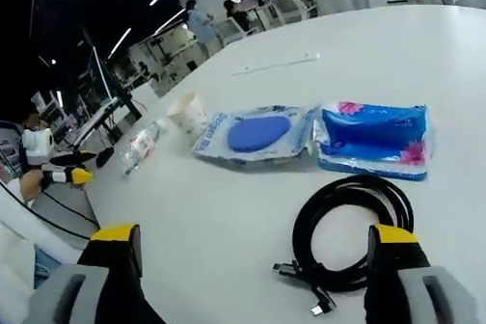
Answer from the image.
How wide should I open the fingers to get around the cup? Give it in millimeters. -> 58
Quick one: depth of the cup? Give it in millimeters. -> 339
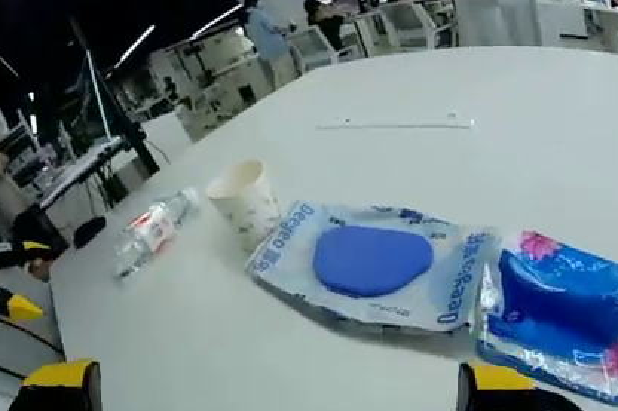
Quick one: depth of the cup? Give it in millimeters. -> 289
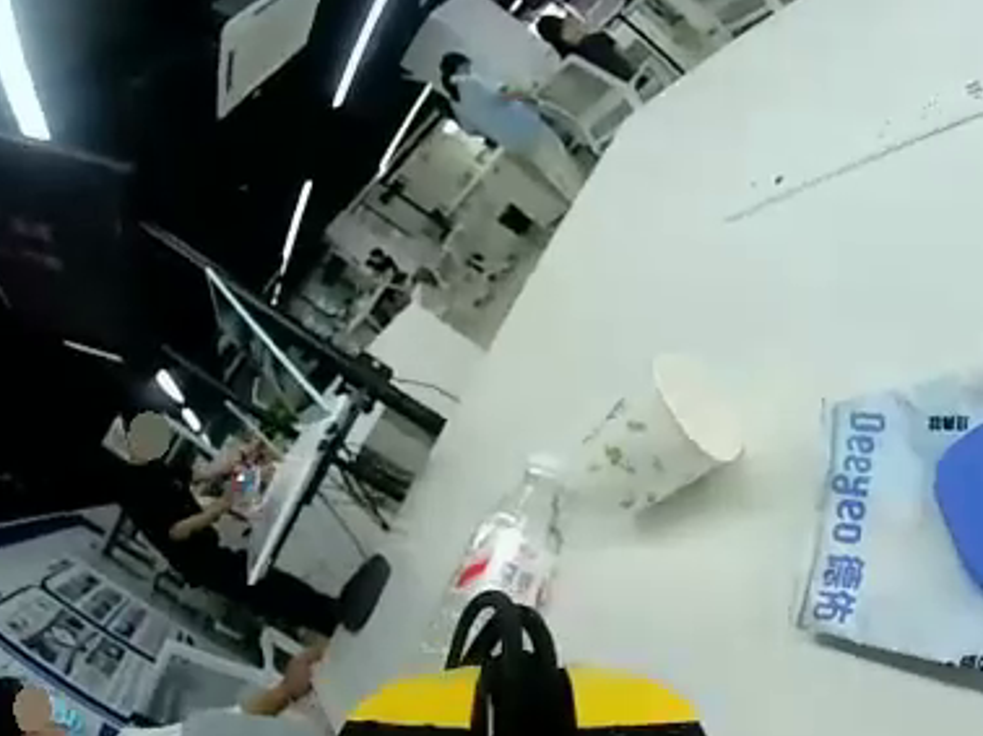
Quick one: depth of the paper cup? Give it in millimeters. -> 271
